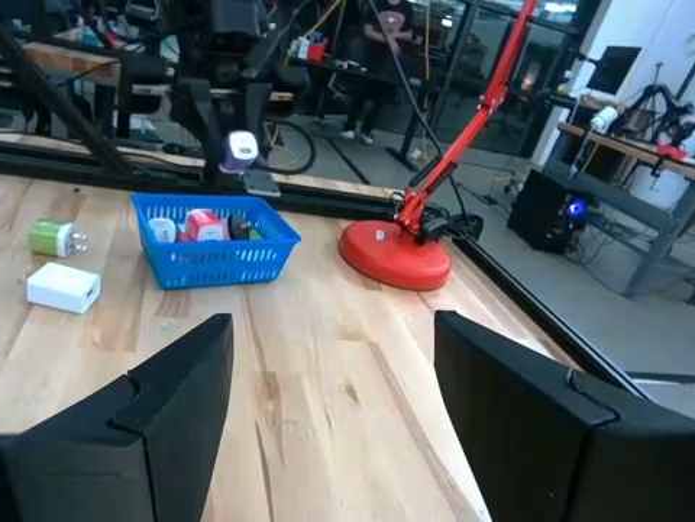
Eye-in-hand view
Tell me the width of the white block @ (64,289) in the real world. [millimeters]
Around 36 mm, I'd say.
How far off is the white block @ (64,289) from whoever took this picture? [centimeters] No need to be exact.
Around 39 cm.
